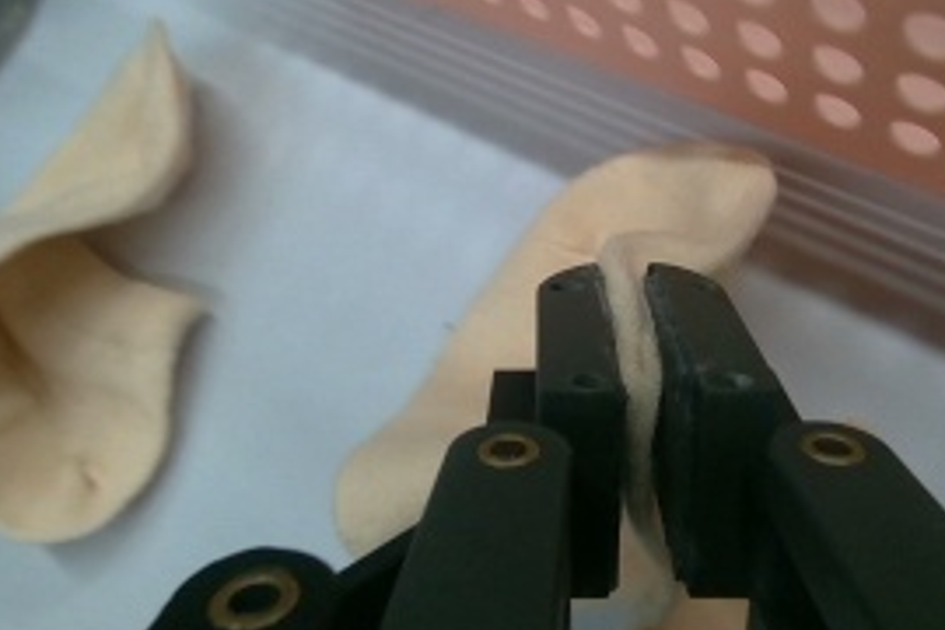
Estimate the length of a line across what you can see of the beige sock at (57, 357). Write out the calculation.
Actual span ~ 14.1 cm
Endpoints: (14, 536), (130, 57)
Span in the image = sqrt((130 - 14)**2 + (536 - 57)**2) = 493 px
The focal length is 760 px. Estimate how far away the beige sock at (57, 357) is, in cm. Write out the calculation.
Distance = focal length * actual span / span in the image = 760 * 14.1 / 493 = 21.7 cm
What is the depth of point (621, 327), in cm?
10.6
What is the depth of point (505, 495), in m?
0.067
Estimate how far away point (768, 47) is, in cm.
13.9
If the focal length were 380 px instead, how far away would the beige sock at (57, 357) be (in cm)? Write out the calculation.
Distance = focal length * actual span / span in the image = 380 * 14.1 / 493 = 10.9 cm
